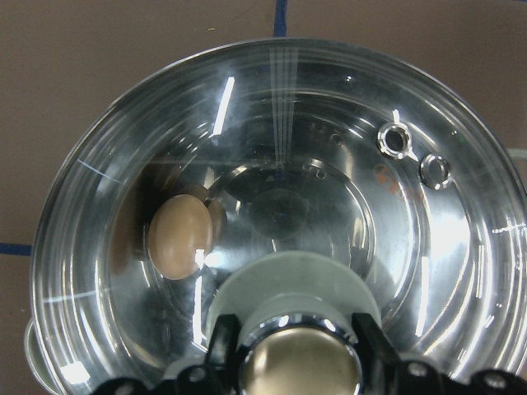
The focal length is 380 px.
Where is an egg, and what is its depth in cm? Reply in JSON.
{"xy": [179, 230], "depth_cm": 24.5}
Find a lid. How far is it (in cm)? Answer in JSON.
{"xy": [365, 144], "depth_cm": 23.4}
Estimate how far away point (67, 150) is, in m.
0.31
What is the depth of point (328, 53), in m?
0.18
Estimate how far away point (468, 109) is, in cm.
18.0
